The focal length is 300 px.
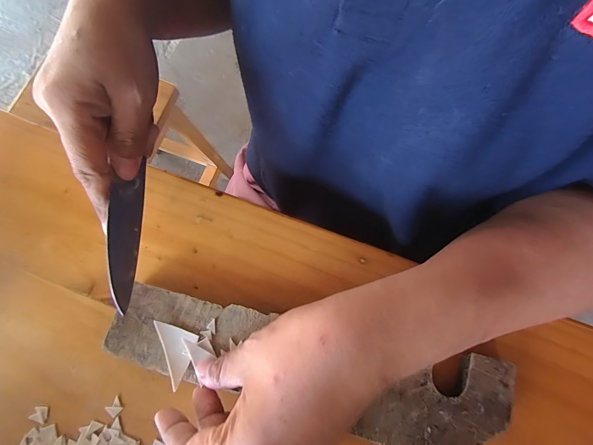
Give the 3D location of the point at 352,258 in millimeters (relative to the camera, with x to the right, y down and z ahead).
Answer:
(43, 27, 232)

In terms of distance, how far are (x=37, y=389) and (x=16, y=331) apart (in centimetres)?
4.5

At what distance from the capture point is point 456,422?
18.6 cm

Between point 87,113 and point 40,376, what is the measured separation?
0.187 meters

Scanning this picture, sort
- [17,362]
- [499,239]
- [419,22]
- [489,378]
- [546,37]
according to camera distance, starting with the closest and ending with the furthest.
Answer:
[546,37], [419,22], [499,239], [489,378], [17,362]

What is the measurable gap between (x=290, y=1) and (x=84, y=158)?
15.2 centimetres

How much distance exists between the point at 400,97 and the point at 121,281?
197mm

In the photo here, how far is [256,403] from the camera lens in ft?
0.441

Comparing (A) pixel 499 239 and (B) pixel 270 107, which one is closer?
(A) pixel 499 239

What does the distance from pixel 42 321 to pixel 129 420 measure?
0.100 meters

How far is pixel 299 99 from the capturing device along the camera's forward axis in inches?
8.11

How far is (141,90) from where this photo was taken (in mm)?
192

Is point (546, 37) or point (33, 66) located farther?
point (33, 66)

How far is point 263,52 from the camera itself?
20.5 centimetres

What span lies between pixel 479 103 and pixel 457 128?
0.014 meters

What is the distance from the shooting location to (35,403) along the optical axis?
0.210 m

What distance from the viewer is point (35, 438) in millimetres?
204

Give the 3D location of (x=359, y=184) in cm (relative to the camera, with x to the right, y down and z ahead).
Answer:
(4.8, -2.8, 22.7)

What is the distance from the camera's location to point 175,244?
9.31 inches

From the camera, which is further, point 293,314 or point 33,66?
point 33,66

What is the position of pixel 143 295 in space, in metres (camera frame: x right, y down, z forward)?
(-0.108, 0.051, 0.212)

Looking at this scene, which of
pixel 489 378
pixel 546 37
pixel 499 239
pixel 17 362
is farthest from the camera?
pixel 17 362

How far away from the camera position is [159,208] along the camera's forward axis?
0.797 feet
